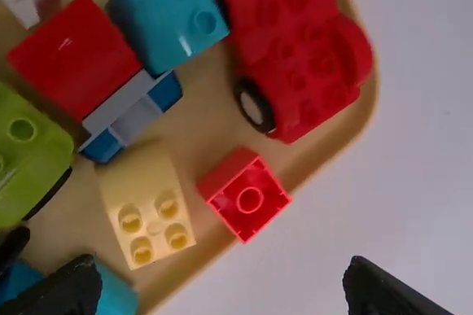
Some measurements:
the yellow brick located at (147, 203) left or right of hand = left
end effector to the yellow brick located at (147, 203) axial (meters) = 0.043
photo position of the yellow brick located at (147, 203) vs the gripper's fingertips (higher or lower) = higher
